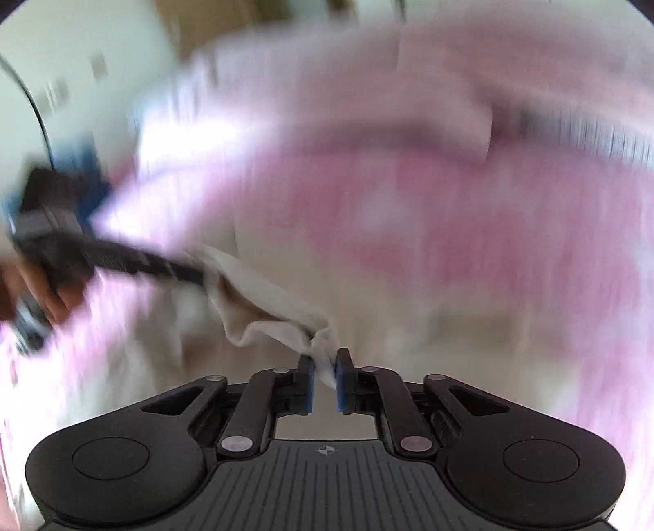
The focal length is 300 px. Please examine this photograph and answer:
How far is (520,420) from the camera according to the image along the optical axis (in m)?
0.06

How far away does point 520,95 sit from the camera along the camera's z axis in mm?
244

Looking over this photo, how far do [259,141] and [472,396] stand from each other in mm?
510

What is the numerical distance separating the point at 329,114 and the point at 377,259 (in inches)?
9.27

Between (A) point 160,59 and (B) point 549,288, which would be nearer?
(B) point 549,288

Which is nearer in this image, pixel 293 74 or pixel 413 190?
pixel 413 190

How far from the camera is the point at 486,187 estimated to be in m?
0.28

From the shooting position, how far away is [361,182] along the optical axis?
348mm

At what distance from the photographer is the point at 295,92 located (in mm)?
377

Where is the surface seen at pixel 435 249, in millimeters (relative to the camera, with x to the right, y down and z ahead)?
(103, -29, 258)

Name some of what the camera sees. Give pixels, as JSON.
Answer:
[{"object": "wooden door", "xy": [196, 24]}]

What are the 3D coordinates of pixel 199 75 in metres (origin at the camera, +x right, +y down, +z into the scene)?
(-0.273, -0.466, 0.536)

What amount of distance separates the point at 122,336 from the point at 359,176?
34.4 centimetres

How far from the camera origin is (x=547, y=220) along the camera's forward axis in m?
0.23

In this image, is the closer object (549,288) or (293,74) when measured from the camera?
(549,288)

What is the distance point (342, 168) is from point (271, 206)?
0.10 m

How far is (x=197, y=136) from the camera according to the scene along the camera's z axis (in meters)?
0.54

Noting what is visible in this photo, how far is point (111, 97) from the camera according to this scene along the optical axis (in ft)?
4.01
